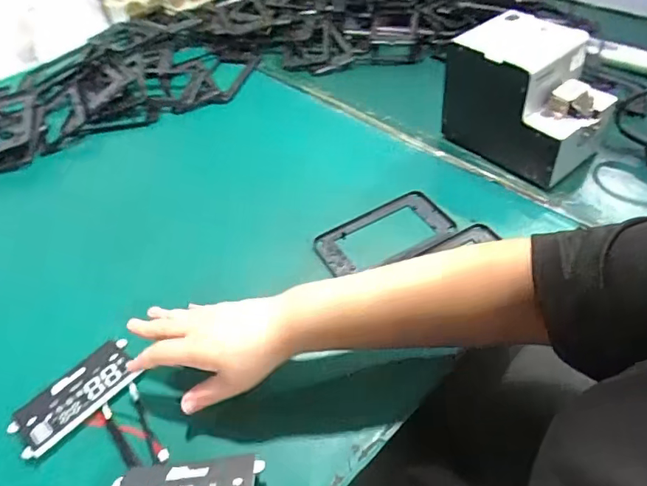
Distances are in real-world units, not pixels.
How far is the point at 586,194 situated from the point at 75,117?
795 millimetres

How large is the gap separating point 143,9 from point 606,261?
1.121m

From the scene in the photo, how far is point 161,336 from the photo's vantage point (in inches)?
18.50

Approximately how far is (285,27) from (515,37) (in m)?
0.484

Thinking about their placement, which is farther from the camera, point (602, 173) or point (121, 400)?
point (602, 173)

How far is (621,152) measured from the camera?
0.652m

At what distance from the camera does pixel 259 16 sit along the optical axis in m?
1.029

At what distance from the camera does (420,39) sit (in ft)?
2.965

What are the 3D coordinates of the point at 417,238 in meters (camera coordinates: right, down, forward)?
(0.112, -0.006, 0.584)

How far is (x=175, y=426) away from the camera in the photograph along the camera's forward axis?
46.6 cm

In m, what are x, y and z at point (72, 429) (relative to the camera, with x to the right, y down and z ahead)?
(-0.227, 0.170, 0.471)

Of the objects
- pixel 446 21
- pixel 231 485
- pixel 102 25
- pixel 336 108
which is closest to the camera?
pixel 231 485

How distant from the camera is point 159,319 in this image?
49.4 centimetres

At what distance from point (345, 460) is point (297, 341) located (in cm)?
11.0

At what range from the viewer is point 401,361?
47.3cm

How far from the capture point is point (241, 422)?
0.462m

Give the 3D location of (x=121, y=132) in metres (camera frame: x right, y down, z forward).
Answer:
(-0.334, -0.183, 0.853)

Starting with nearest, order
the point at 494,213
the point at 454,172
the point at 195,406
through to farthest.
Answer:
the point at 195,406 → the point at 494,213 → the point at 454,172

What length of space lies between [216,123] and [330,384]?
1.800 ft

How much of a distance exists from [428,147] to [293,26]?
1.461 ft

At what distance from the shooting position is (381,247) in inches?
23.04

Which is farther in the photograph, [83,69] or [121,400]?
[83,69]

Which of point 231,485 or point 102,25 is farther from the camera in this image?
point 102,25
